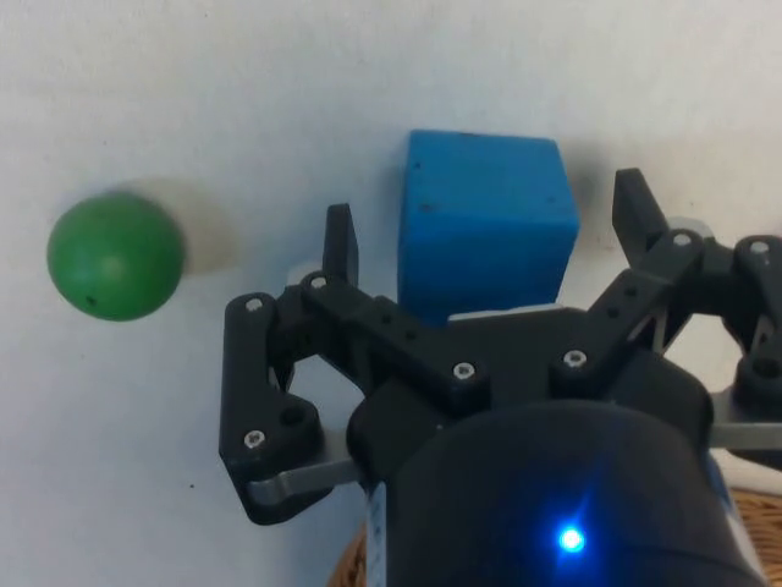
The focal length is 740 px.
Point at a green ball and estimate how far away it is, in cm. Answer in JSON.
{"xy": [115, 254], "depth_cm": 24.1}
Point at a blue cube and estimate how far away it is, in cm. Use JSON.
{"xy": [488, 218], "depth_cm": 21.3}
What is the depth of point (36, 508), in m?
0.399
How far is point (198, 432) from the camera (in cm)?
35.7
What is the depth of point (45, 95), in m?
0.246
